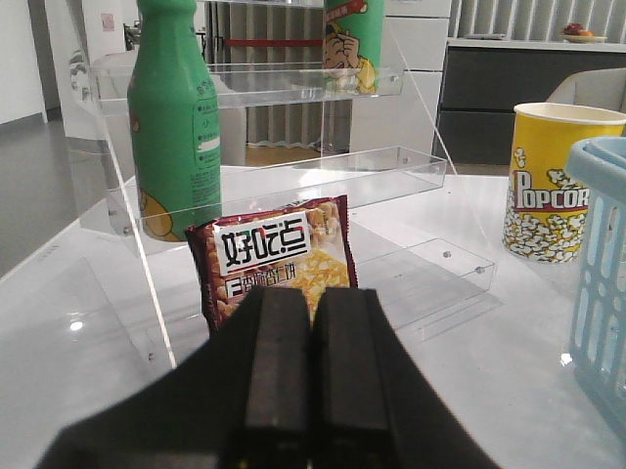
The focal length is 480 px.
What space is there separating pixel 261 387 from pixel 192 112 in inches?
11.75

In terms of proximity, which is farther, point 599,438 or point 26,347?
point 26,347

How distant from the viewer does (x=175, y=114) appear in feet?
1.13

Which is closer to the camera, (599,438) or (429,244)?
(599,438)

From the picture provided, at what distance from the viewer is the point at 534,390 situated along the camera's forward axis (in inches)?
15.02

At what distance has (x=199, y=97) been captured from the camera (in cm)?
34.8

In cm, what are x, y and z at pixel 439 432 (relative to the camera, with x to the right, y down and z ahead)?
(1.8, 3.2, 7.1)

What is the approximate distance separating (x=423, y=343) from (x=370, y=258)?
169mm

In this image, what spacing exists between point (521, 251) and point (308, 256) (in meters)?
0.34

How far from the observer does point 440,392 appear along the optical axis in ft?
1.23

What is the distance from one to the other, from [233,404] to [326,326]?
0.094 ft

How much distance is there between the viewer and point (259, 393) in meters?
0.08

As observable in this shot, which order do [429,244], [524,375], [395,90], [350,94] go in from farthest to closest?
[429,244], [395,90], [350,94], [524,375]

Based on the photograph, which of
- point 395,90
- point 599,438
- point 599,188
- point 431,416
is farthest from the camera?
point 395,90

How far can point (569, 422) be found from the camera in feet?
1.15

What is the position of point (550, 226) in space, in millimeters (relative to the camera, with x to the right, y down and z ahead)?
(277, 16, 567)

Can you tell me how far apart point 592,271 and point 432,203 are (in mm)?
425

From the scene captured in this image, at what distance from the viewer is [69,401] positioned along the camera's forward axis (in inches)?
13.98

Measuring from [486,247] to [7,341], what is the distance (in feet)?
1.76

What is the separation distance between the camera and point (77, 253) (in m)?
0.58

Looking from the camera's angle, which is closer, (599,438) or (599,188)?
(599,188)

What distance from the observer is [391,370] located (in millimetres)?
85

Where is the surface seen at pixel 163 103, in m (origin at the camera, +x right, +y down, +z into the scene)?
(-0.106, -0.078, 0.340)
